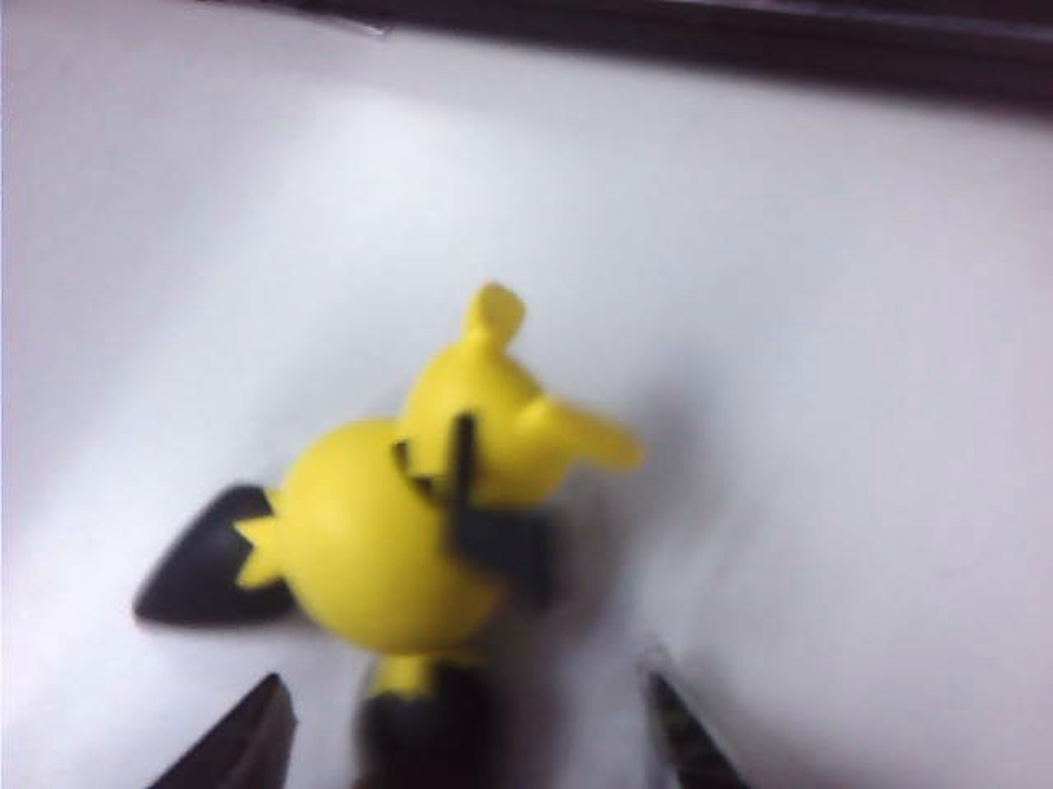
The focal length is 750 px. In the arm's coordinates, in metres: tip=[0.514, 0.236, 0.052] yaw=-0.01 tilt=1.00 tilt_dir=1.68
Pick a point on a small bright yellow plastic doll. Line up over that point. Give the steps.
Small bright yellow plastic doll: pixel (431, 526)
Spot straight below the gripper: (467, 683)
Offset right in the image ≈ -0.001 m
Offset up in the image ≈ 0.016 m
Image right, in the arm's axes = (cos(yaw), sin(yaw)) = (cos(-0.01), sin(-0.01)) = (1.000, -0.010)
Image up, in the arm's axes = (-sin(yaw), cos(yaw)) = (0.010, 1.000)
Move = offset right * image right + offset up * image up = -0.001 * (1.000, -0.010) + 0.016 * (0.010, 1.000) = (-0.001, 0.016) m
Goal = tip + move = (0.514, 0.236) + (-0.001, 0.016) = (0.513, 0.252) m
Distance to move = sqrt((-0.001)^2 + 0.016^2) = 0.016 m
Lined up to begin with (within 0.02 m)? 0.016 < 0.02, so yes
